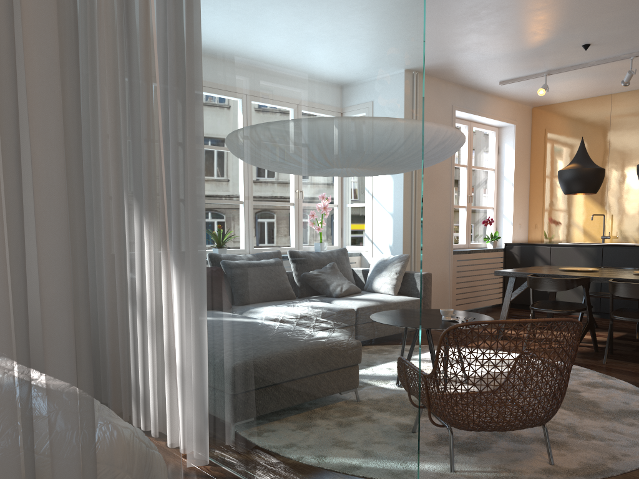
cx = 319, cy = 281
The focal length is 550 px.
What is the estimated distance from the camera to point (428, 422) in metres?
3.09

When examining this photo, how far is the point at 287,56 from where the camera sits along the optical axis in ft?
6.63

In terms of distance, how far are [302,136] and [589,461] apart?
78.1 inches

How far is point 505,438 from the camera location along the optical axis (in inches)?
113

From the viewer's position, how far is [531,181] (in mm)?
7893

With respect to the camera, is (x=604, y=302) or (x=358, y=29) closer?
(x=358, y=29)

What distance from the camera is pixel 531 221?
794 centimetres

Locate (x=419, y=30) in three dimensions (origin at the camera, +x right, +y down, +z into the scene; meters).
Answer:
(0.29, -0.72, 1.59)

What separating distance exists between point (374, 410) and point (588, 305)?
11.9 feet

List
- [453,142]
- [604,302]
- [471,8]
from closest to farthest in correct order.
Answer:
1. [453,142]
2. [471,8]
3. [604,302]

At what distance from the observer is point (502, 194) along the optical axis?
7733mm

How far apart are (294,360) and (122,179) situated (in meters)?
1.24

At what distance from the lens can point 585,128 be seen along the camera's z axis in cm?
731

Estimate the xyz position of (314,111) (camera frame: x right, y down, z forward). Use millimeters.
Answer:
(-19, -593, 1936)

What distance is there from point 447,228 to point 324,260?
4.94 m

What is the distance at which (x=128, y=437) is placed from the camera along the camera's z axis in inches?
41.2

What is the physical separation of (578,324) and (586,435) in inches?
33.2

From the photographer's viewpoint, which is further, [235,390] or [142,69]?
[235,390]

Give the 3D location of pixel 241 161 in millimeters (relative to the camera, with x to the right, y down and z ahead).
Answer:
(-321, -492, 2279)

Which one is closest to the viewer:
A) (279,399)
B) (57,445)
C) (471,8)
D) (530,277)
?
(57,445)

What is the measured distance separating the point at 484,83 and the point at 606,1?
2358 millimetres

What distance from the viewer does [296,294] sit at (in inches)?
81.7

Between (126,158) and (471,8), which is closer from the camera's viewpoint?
(126,158)
